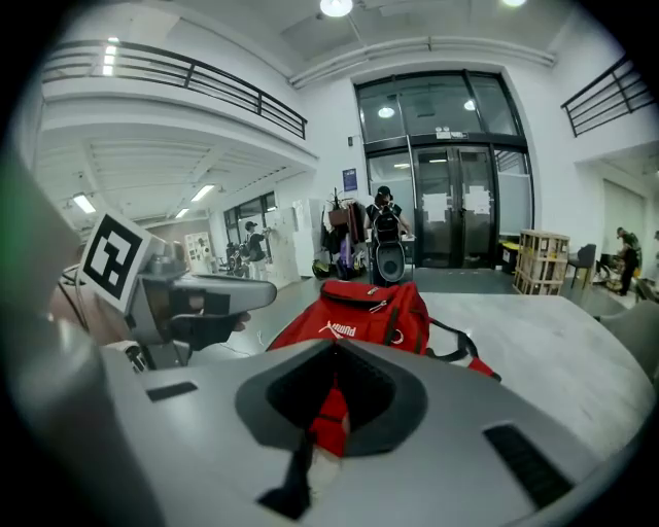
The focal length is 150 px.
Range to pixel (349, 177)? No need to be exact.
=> approximately 10 feet
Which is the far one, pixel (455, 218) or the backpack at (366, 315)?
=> pixel (455, 218)
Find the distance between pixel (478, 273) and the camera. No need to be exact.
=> approximately 8 feet
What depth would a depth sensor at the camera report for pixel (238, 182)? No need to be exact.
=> approximately 12 feet
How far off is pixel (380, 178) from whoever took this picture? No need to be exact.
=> approximately 10 feet
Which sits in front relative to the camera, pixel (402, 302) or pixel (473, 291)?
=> pixel (402, 302)
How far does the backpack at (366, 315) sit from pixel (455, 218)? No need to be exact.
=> approximately 11 feet
